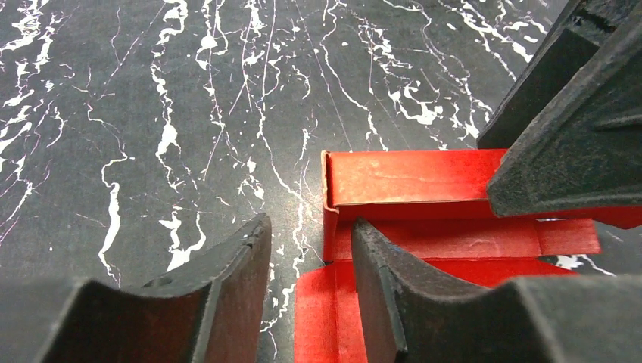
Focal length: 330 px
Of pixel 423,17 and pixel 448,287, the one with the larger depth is pixel 423,17.
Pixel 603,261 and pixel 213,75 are 29.5 cm apart.
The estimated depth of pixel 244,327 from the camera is 9.5 cm.
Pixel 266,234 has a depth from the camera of 13.5 cm.
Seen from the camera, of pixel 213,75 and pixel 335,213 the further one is pixel 213,75.
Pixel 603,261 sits 18.7 cm from the camera.
